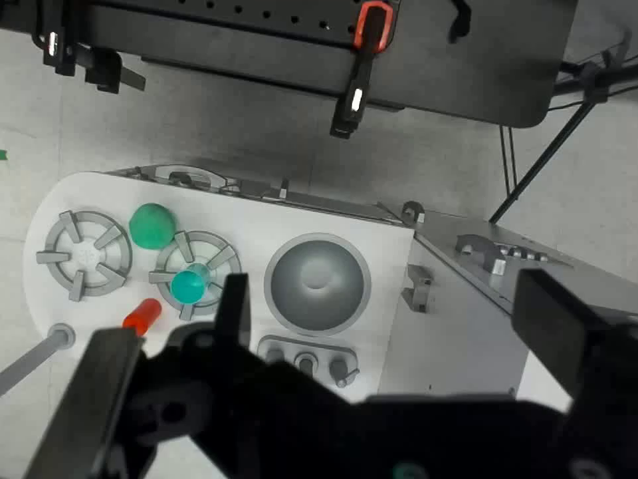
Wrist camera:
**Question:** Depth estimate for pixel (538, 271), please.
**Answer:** 155 mm

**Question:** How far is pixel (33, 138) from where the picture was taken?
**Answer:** 1119 mm

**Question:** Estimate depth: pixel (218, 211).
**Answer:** 729 mm

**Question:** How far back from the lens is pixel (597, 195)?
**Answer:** 1194 mm

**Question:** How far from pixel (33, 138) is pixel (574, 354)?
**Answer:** 1261 mm

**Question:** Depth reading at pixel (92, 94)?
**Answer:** 1104 mm

